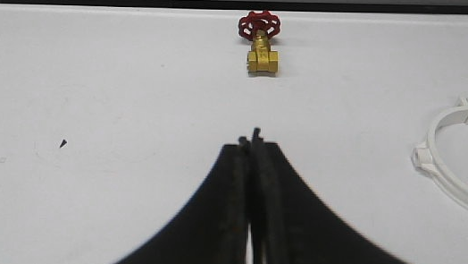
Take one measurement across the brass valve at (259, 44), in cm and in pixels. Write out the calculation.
True span ≈ 7.3 cm
Opposite edges: (259, 12), (259, 71)
Span in pixels = 71 - 12 = 59 px
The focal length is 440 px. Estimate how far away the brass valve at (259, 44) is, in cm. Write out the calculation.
Distance from the camera = focal length · true span / span in pixels = 440 · 7.3 / 59 = 54.4 cm
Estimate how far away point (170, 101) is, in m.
0.467
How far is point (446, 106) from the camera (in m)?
0.487
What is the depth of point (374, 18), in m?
0.610
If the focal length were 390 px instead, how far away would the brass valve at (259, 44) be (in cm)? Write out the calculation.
Distance from the camera = focal length · true span / span in pixels = 390 · 7.3 / 59 = 48.3 cm
